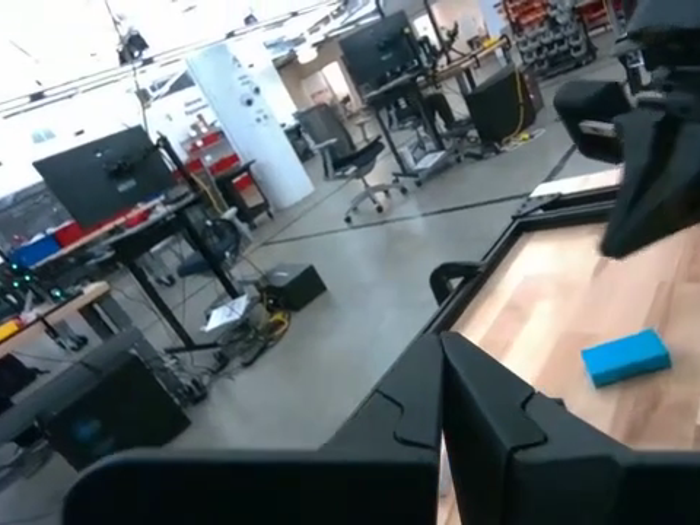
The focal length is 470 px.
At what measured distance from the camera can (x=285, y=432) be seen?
86.69 inches

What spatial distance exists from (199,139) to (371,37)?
210.7 cm

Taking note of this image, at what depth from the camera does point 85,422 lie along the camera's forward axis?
7.874 ft

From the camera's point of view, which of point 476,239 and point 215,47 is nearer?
point 476,239

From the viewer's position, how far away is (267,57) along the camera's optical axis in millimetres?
5446

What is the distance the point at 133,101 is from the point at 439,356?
18.069 ft

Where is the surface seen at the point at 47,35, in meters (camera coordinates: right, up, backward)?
(-2.675, 2.019, -4.487)

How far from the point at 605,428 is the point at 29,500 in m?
3.319

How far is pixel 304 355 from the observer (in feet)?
9.226

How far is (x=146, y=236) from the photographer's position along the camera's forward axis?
128.11 inches

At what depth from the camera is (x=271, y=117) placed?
5300 millimetres

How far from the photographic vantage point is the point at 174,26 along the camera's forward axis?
197.41 inches

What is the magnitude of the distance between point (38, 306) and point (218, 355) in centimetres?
103.6

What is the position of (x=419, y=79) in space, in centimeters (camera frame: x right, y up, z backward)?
(68.0, 177.7, -455.5)

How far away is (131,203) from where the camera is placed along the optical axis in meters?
3.005

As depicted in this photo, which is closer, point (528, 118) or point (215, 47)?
point (528, 118)

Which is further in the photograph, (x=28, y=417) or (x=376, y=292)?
(x=376, y=292)
